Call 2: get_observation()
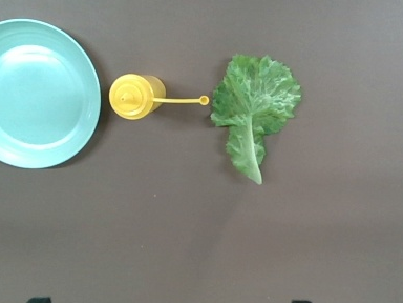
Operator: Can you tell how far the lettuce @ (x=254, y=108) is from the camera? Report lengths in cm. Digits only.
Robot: 55.2
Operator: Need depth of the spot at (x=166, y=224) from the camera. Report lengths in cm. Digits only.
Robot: 60.5
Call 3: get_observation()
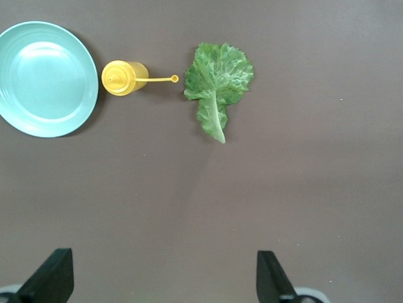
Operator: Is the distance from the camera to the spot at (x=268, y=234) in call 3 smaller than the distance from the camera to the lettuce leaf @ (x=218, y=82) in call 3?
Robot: No.
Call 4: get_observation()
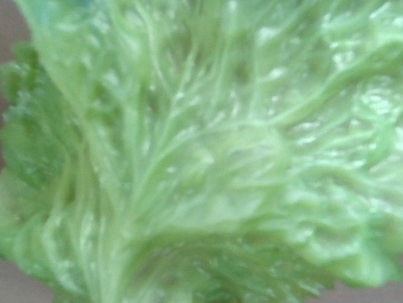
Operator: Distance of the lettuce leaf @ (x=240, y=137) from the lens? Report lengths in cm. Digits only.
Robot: 8.7
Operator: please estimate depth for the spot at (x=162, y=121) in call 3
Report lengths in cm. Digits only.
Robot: 58.2
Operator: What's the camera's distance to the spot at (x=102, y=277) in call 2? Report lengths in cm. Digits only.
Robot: 62.0
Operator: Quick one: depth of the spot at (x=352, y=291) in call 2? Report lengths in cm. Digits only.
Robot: 62.3
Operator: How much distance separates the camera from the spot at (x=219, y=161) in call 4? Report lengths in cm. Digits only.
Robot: 8.7
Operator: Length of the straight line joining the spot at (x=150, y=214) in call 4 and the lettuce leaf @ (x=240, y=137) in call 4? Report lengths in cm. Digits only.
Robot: 2.5
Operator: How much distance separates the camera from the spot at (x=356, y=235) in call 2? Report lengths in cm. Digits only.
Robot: 60.6
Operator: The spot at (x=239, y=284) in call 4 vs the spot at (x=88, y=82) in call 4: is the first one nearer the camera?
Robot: No.
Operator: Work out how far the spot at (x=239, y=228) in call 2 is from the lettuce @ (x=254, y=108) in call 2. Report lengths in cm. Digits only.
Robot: 18.3
